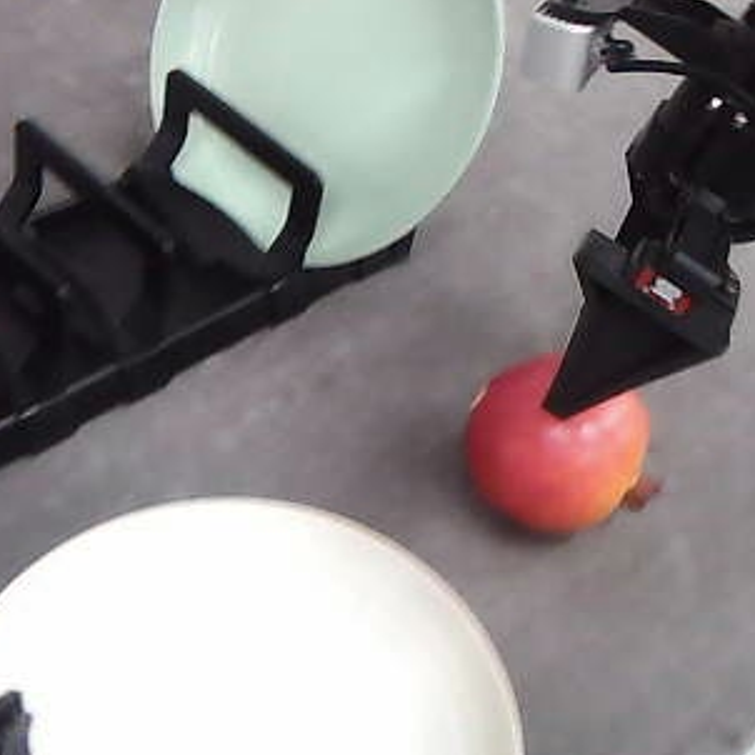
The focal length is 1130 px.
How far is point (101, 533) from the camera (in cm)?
44.4
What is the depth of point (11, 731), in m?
0.117
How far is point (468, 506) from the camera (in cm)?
52.8
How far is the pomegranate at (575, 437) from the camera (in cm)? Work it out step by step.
Physical span ≈ 8.2 cm
Edges: (470, 473), (645, 414)
Apparent span = √((645 - 470)² + (473 - 414)²) = 185 px
Depth = focal length · physical span / apparent span = 1130 · 8.2 / 185 = 50.1 cm
